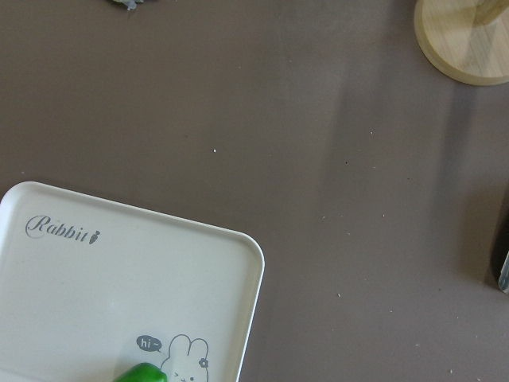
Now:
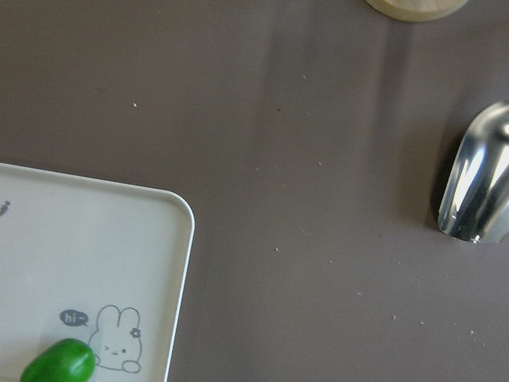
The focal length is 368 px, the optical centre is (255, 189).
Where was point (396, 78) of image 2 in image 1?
[461, 139]
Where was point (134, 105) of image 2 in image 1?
[214, 151]
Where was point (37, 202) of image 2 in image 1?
[124, 235]
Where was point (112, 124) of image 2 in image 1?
[194, 168]
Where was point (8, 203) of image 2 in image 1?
[98, 233]
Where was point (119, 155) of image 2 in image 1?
[199, 197]
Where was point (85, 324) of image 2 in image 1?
[158, 350]
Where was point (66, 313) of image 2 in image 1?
[142, 339]
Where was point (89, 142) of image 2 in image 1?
[173, 183]
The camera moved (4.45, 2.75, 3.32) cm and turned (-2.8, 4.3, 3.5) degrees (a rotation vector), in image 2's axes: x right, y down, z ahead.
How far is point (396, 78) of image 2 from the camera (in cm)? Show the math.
Same point in image 1: (461, 139)
Lens distortion: small
With the camera's turn undone = (461, 139) rotated by (2.8, -4.3, -3.5) degrees = (424, 111)
Parallax in y = 111 - 78 = 33 px
Pixels from centre = 111 - 189 = -78 px
Depth = (focal length · move down - pixels from centre · move ahead) / parallax = (368 · 2.75 - (-78) · 3.32) / 33 = (1012 - (-258.96)) / 33 = 1270.96 / 33 = 38.5 cm
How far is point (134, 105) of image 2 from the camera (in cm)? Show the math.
Same point in image 1: (214, 151)
Lens distortion: small
With the camera's turn undone = (214, 151) rotated by (2.8, -4.3, -3.5) degrees = (183, 136)
Parallax in x = 183 - 134 = 49 px
Pixels from centre = 183 - 255 = -72 px
Depth = (focal length · move right - pixels from centre · move ahead) / parallax = (368 · 4.45 - (-72) · 3.32) / 49 = (1637.6 - (-239.04)) / 49 = 1876.64 / 49 = 38.3 cm
